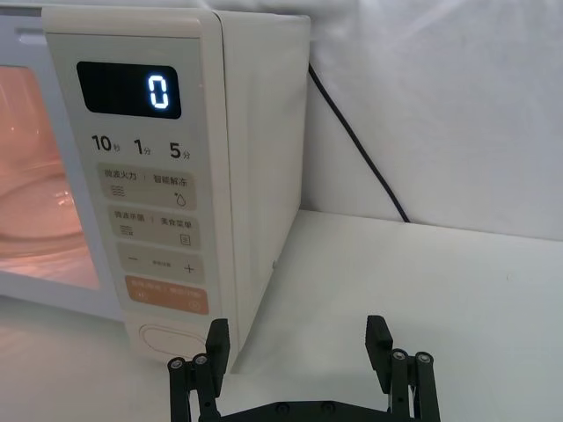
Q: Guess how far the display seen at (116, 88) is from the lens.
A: Around 16.6 centimetres.
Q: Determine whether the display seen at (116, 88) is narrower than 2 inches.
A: Yes.
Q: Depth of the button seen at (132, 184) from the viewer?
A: Around 19.2 centimetres.
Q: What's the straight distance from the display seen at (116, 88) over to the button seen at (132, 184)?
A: Around 5.1 centimetres.
